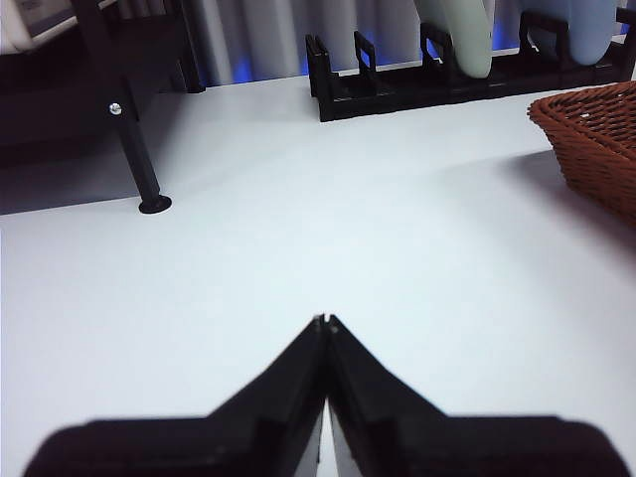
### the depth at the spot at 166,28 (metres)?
0.562

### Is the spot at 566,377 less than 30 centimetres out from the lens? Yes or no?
yes

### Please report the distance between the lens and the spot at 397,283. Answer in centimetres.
30.2

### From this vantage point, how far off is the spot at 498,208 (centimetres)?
36.8

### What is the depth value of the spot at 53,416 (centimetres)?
23.7

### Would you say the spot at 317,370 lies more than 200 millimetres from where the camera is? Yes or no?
no

